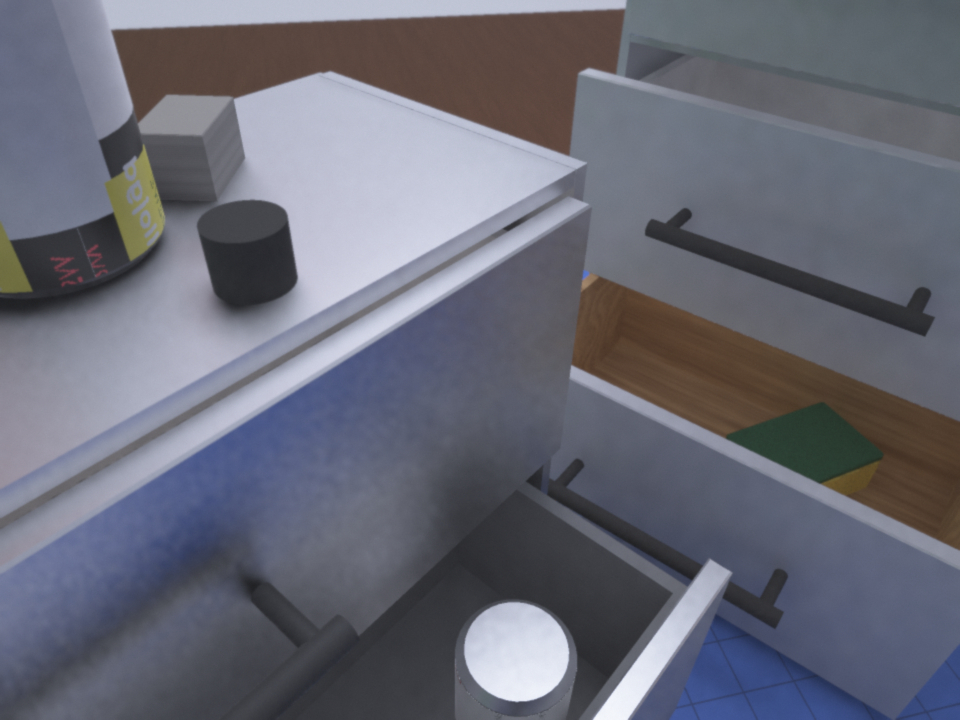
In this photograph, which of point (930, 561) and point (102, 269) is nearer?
point (102, 269)

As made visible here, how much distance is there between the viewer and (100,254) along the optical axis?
214 millimetres

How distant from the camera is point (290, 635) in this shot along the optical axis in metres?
0.219

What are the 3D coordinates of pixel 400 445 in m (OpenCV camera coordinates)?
(-0.028, 0.030, 0.257)

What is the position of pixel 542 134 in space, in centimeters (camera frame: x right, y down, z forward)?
(26.7, -96.4, 309.7)

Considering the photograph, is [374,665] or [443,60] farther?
[443,60]

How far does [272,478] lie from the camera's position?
21.1cm

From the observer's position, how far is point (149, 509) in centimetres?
18.0

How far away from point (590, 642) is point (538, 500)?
0.337 ft

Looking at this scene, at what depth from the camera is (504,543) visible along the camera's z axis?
1.461 ft

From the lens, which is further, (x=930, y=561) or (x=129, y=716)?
(x=930, y=561)

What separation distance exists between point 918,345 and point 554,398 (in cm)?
22.0

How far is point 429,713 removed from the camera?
422mm

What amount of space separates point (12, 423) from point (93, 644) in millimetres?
60

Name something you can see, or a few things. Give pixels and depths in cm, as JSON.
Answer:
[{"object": "block", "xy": [192, 146], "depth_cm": 25.0}]

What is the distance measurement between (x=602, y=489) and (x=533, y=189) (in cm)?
26.5

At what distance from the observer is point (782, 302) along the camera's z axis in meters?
0.442

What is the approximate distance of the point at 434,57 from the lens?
3.858 metres
